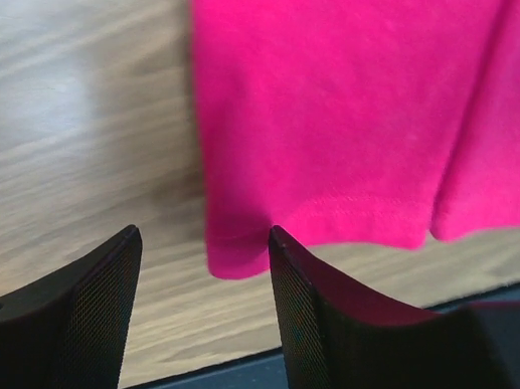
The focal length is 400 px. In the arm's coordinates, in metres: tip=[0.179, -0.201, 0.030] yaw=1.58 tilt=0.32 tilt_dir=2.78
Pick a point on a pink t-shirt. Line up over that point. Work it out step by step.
Pink t-shirt: pixel (367, 69)
Spot straight below the gripper: (198, 205)
Offset right in the image ~ 0.061 m
Offset up in the image ~ 0.056 m
Image right, in the arm's axes = (cos(yaw), sin(yaw)) = (cos(1.58), sin(1.58)) = (-0.009, 1.000)
Image up, in the arm's axes = (-sin(yaw), cos(yaw)) = (-1.000, -0.009)
Move = offset right * image right + offset up * image up = 0.061 * (-0.009, 1.000) + 0.056 * (-1.000, -0.009) = (-0.057, 0.060) m
Target = tip + move = (0.179, -0.201) + (-0.057, 0.060) = (0.122, -0.141) m
Length of the move = sqrt((-0.057)**2 + 0.060**2) = 0.083 m
Lined up to begin with (within 0.02 m)? 0.083 >= 0.02, so no
